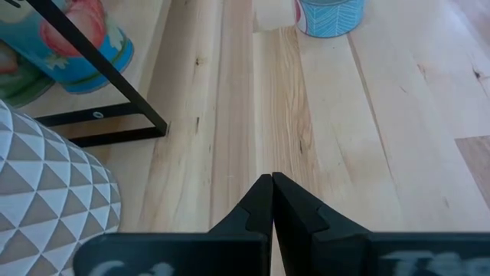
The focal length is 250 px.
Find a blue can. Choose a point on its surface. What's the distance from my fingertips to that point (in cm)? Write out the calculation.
Where the fingertips would meet: pixel (270, 184), depth ≈ 11.0 cm
Blue can: pixel (327, 18), depth ≈ 21.1 cm
Ahead = object depth - fingertip depth = 21.1 - 11.0 = 10.1 cm
Right of the fingertips ≈ 5.8 cm
Down from the fingertips ≈ -12.4 cm
Total distance = √(ahead² + right² + down²) = √(10.1² + 5.8² + (-12.4)²) = 17.0 cm
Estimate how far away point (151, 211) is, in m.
0.182
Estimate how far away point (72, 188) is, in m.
0.144
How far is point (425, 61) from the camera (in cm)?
19.5
